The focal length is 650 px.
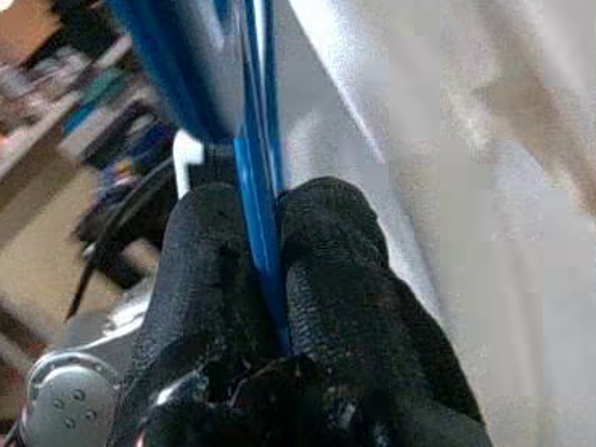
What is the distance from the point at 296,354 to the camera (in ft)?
0.22

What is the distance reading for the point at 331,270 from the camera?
72mm

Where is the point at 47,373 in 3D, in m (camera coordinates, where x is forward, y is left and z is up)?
(0.331, 0.128, -0.077)

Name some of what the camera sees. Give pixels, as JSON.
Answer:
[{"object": "blue wire", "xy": [261, 213]}]

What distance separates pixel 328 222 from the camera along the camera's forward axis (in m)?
0.08

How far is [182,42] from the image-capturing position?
75 millimetres

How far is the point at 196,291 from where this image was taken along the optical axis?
71mm

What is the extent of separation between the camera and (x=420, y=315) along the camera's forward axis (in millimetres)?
73

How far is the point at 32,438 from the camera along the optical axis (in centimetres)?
33.3

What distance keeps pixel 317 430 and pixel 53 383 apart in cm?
30.1

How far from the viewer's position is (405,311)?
0.232 feet

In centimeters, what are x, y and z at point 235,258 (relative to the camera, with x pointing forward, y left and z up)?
(7.5, 0.7, -0.4)
